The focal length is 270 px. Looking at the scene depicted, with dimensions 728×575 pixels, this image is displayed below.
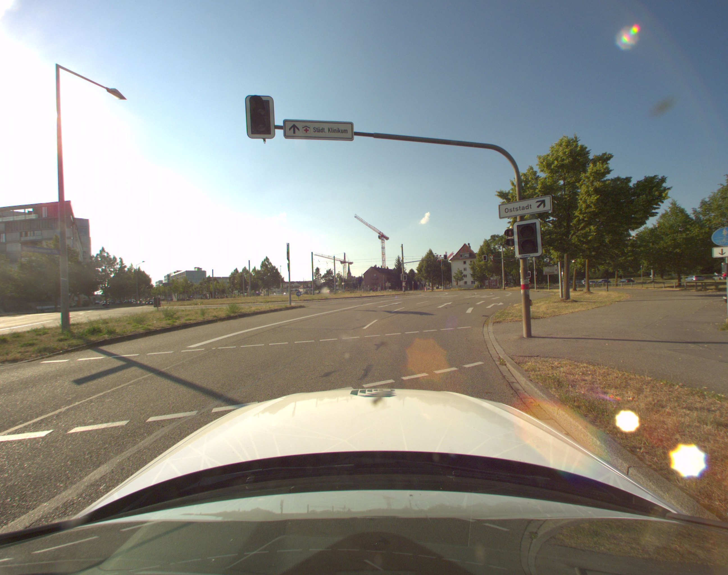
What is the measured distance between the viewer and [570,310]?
12527 mm

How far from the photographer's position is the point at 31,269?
44.2m

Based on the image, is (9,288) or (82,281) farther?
(82,281)

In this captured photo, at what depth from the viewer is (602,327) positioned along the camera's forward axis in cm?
806

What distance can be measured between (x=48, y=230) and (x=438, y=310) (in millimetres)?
111627

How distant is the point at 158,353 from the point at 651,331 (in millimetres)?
12445

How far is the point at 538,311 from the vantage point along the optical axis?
12.9 metres

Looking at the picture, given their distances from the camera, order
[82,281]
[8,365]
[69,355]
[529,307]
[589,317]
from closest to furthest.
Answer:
[8,365] → [69,355] → [589,317] → [529,307] → [82,281]

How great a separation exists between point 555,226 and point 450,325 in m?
11.5

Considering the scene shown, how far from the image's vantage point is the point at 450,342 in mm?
7317

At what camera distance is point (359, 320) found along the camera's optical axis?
41.0ft

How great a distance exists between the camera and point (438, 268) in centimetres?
7614

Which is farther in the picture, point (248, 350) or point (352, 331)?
point (352, 331)

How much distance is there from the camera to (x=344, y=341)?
7697mm

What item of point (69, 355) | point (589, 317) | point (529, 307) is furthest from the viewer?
point (529, 307)

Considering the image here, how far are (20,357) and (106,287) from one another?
69.8 metres

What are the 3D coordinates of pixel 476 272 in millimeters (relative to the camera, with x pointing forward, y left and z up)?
(74886, -29493, 3571)

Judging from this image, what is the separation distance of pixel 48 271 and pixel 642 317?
237 ft

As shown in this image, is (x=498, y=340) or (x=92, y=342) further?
(x=92, y=342)

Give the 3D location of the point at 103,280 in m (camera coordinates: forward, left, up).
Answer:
(54.80, 53.38, 1.06)

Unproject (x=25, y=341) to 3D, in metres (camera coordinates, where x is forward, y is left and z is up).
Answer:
(8.40, 10.58, -1.69)

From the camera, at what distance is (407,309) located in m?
17.7

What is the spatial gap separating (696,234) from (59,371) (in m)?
32.5
